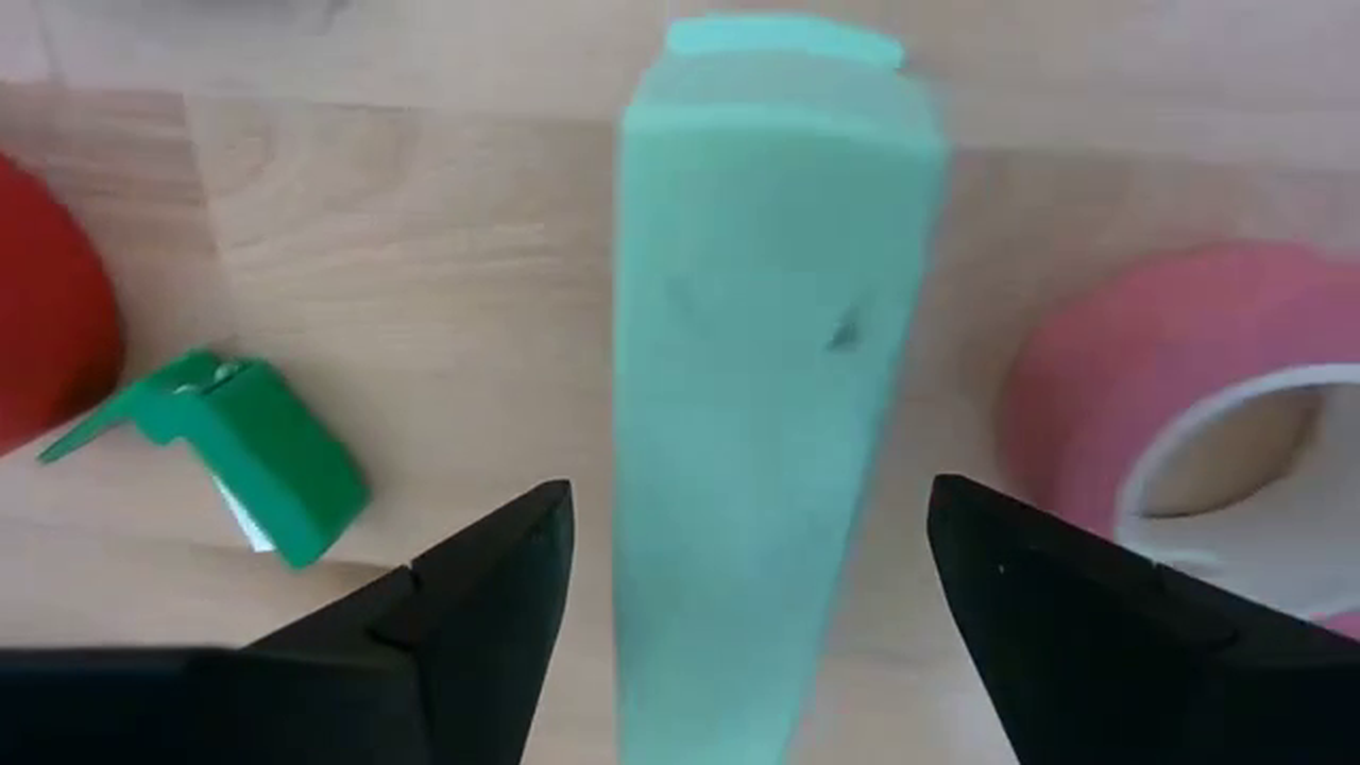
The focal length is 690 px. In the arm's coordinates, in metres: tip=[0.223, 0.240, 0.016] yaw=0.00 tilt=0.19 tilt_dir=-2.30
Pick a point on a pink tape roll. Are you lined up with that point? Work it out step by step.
Pink tape roll: at (1220, 328)
Going straight down, the gripper lands at: (747, 503)
Offset right in the image ~ 0.058 m
Offset up in the image ~ 0.034 m
Image right, in the arm's axes = (cos(yaw), sin(yaw)) = (cos(0.00), sin(0.00)) = (1.000, 0.000)
Image up, in the arm's axes = (-sin(yaw), cos(yaw)) = (0.000, 1.000)
Move = offset right * image right + offset up * image up = 0.058 * (1.000, 0.000) + 0.034 * (0.000, 1.000) = (0.058, 0.034) m
Target = tip + move = (0.223, 0.240) + (0.058, 0.034) = (0.281, 0.274) m
Distance to move = sqrt(0.058**2 + 0.034**2) = 0.067 m
Lined up (within 0.02 m)? 0.067 >= 0.02, so no
